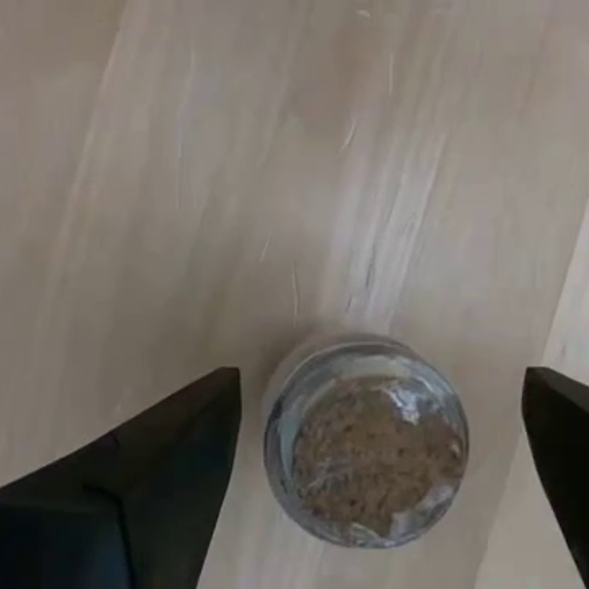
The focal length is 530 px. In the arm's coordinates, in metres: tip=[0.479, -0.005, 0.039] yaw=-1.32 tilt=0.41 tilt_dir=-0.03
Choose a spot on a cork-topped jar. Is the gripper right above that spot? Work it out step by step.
Cork-topped jar: at (365, 426)
Where the gripper would land: (382, 387)
Offset right in the image ≈ -0.007 m
Offset up in the image ≈ -0.004 m
Image right, in the arm's axes = (cos(yaw), sin(yaw)) = (cos(-1.32), sin(-1.32)) = (0.248, -0.969)
Image up, in the arm's axes = (-sin(yaw), cos(yaw)) = (0.969, 0.248)
Move = offset right × image right + offset up × image up = -0.007 × (0.248, -0.969) + (-0.004) × (0.969, 0.248) = (-0.006, 0.006) m
Goal = tip + move = (0.479, -0.005) + (-0.006, 0.006) = (0.473, 0.001) m
Distance to move = √((-0.006)² + 0.006²) = 0.008 m
Lined up (within 0.02 m)? 0.008 < 0.02, so yes
